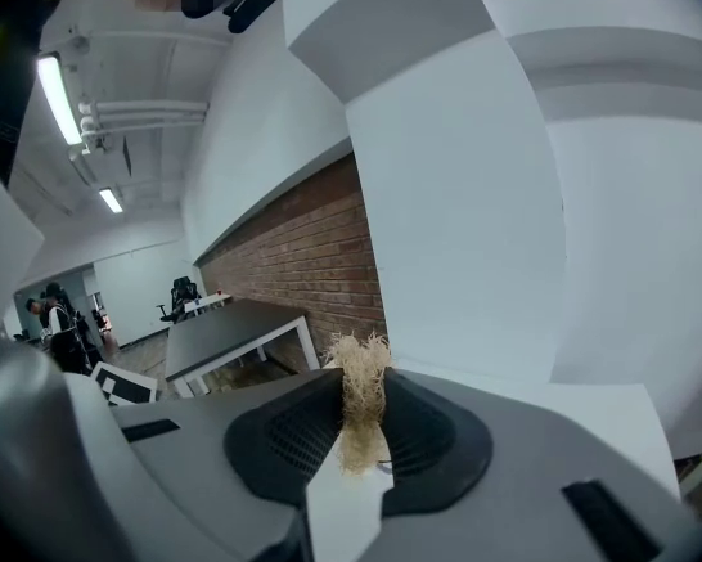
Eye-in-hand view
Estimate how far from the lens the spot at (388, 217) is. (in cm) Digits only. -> 42.1
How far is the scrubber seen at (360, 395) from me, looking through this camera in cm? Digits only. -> 9.9
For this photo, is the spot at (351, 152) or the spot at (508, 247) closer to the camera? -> spot at (508, 247)
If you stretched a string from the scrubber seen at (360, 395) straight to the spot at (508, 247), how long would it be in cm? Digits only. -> 34.5
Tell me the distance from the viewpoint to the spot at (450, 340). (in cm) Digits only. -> 40.2
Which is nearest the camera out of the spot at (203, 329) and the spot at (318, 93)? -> spot at (318, 93)
